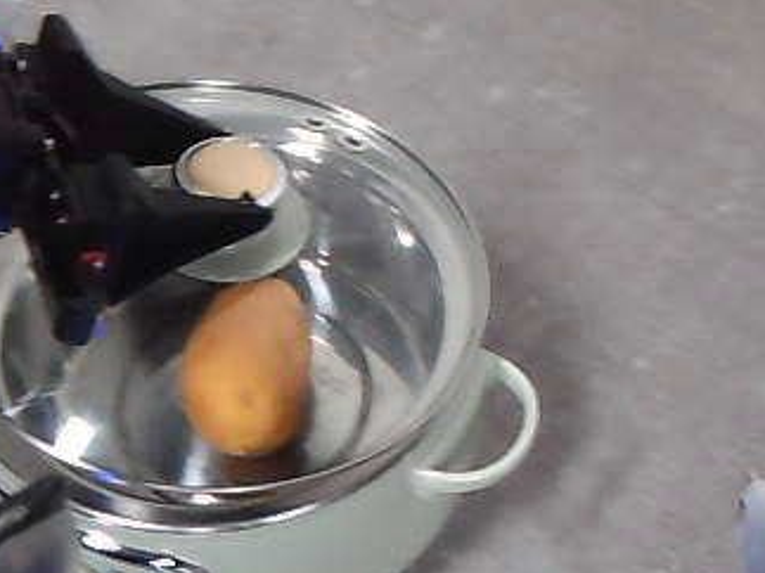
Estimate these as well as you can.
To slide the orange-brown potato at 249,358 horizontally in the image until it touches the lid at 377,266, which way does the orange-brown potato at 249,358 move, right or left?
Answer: Right
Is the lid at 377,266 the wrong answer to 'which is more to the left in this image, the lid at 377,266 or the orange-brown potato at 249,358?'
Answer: Yes
